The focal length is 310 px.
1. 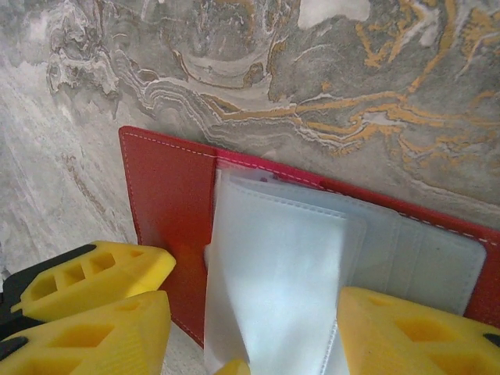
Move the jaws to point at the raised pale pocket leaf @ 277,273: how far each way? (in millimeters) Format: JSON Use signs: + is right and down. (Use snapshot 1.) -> {"right_mm": 8, "down_mm": -3}
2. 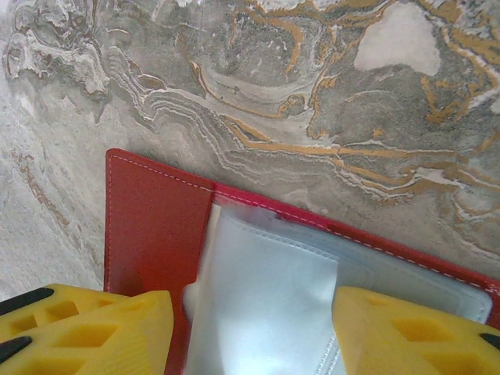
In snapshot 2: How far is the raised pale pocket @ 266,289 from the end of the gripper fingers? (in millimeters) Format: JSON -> {"value_mm": 13}
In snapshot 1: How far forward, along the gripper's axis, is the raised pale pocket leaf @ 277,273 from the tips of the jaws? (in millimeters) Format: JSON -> {"value_mm": 10}
